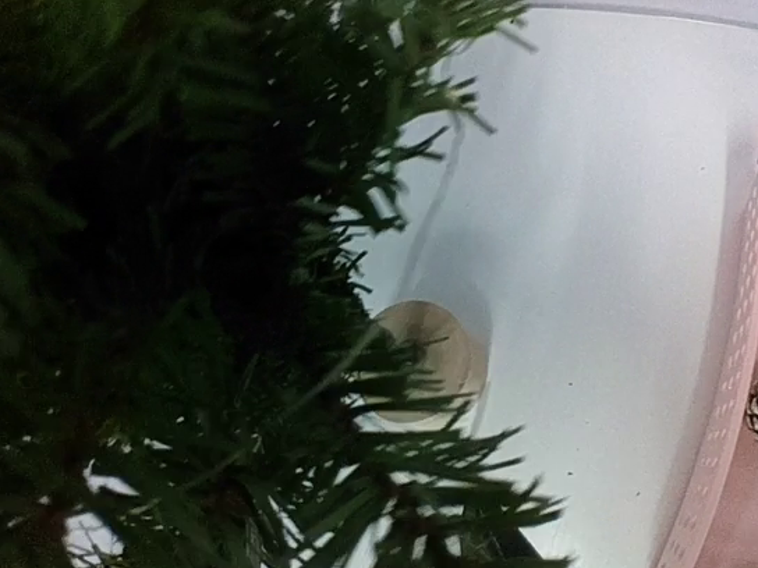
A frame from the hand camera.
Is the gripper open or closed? Can't tell; no jaws are clearly visible
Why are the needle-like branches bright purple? The needle-like branches are not purple; they are green.
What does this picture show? Green needle-like branches fill the left side in front of a white surface, with a round beige object partly behind them and a pink perforated item at the right edge.
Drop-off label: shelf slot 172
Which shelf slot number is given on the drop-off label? Slot 172
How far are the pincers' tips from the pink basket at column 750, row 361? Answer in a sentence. The pink basket at column 750, row 361 is located 18.8 cm from the end effector's fingertips.
